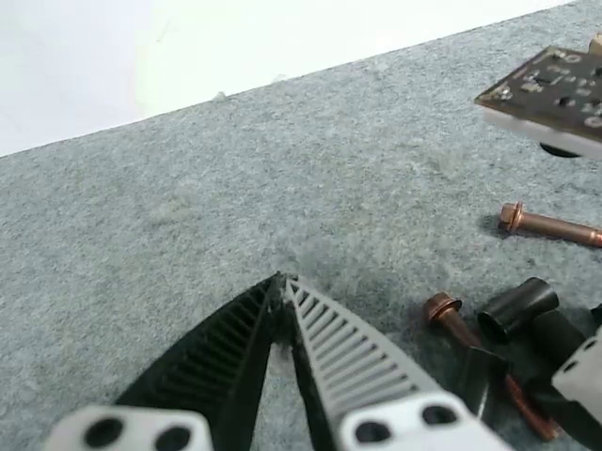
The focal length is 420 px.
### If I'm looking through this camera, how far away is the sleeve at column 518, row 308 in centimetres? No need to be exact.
19 cm

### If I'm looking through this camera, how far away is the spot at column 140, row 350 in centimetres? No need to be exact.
23 cm

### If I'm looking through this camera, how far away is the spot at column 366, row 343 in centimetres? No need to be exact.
10 cm

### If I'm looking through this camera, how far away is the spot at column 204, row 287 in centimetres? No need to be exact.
26 cm

